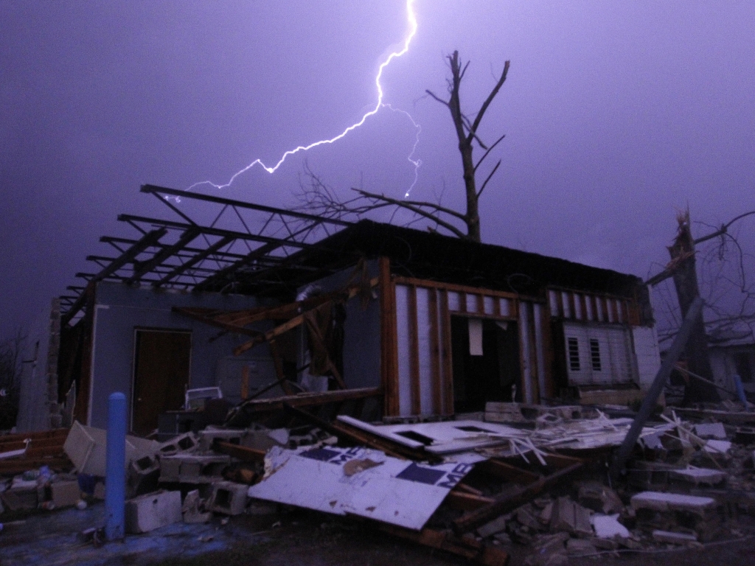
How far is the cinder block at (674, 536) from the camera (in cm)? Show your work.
Edges: (651, 535), (697, 540)
Actual size ~ 41.1 cm
Apparent size = sqrt((697 - 651)**2 + (540 - 535)**2) = 46 px
Focal length ~ 570 px
Depth = focal length * actual size / apparent size = 570 * 41.1 / 46 = 509.3 cm
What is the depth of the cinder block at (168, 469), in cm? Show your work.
Edges: (170, 455), (170, 482)
Actual size ~ 33.2 cm
Apparent size = 482 - 455 = 27 px
Depth = focal length * actual size / apparent size = 570 * 33.2 / 27 = 700.9 cm
